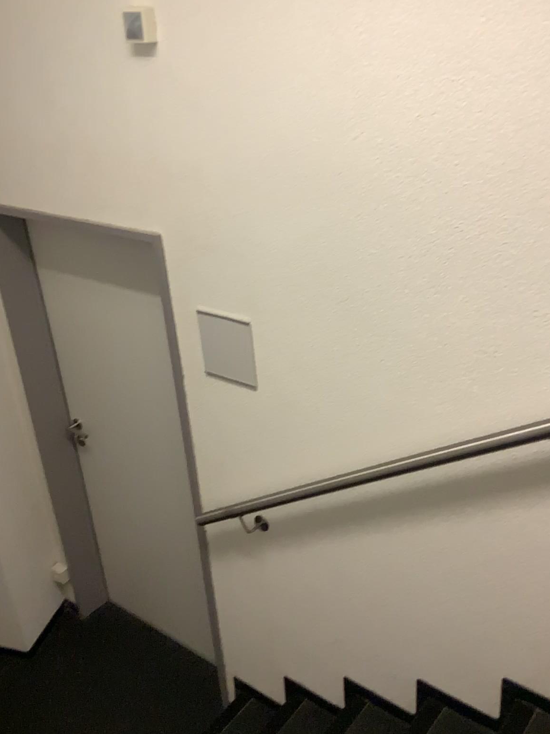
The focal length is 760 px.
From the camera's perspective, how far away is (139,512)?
331 centimetres

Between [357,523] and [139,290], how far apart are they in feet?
3.66

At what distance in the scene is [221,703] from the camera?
3.11 meters

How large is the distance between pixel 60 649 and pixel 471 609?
2.17 meters

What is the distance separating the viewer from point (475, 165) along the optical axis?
5.15ft

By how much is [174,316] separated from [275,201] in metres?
0.60

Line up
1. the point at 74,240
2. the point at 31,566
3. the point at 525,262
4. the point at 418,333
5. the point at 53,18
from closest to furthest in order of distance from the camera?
the point at 525,262
the point at 418,333
the point at 53,18
the point at 74,240
the point at 31,566

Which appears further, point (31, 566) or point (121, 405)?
point (31, 566)

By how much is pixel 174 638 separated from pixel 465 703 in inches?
62.6

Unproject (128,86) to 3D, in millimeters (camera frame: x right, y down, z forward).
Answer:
(-413, -790, 2111)

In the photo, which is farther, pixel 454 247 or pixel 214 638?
pixel 214 638

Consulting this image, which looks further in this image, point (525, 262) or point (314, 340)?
point (314, 340)

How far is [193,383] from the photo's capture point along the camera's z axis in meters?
2.45

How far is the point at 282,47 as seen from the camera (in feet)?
5.71

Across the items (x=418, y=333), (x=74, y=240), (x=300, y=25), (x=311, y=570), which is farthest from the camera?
(x=74, y=240)

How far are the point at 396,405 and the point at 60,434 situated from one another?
1.85 m

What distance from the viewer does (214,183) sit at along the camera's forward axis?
6.73 ft

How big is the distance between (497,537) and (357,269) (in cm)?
77

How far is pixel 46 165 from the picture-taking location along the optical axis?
250 centimetres

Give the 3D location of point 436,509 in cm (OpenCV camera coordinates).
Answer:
(43, 38, 204)

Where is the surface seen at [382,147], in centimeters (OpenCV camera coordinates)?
(24, -50, 169)

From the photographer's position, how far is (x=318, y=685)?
2712mm

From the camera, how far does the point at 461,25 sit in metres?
1.47
